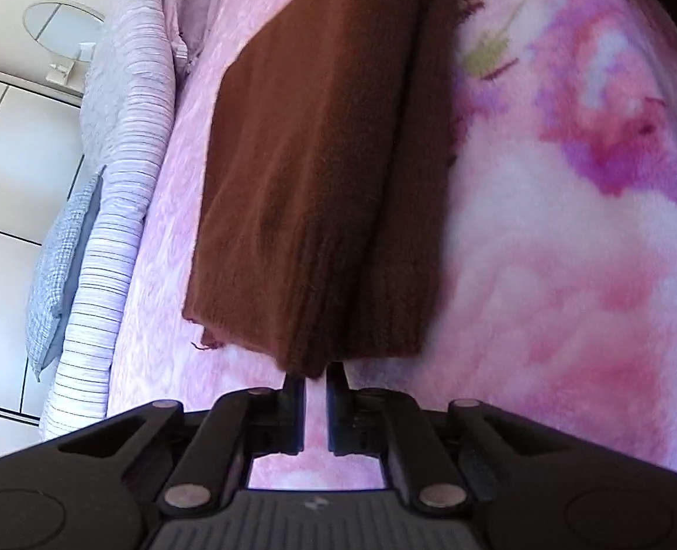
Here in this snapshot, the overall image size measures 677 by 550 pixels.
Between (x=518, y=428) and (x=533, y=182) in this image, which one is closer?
(x=518, y=428)

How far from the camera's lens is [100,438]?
77 millimetres

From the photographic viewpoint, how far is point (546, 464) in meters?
0.065

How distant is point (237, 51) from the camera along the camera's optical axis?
606 millimetres

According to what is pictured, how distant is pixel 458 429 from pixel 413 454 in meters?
0.018

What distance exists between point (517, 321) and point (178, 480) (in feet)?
0.338

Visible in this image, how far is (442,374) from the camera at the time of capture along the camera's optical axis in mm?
140

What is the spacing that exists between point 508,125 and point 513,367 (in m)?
0.084

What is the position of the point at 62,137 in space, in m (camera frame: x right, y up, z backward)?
(-1.481, 0.742, -1.925)

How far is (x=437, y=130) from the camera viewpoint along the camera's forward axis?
0.161 meters

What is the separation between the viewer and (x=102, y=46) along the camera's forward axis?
934 mm

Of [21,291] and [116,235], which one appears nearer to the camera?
[116,235]

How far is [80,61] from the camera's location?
1657 millimetres

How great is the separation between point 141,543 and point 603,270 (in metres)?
0.121

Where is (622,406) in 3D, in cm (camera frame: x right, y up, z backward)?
(7.2, -3.3, -9.0)

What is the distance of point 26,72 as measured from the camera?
1.746 m

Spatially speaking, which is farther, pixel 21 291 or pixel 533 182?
pixel 21 291

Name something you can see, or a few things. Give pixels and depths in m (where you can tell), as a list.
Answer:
- brown knitted garment (324,156)
- pink floral blanket (587,244): 0.110 m
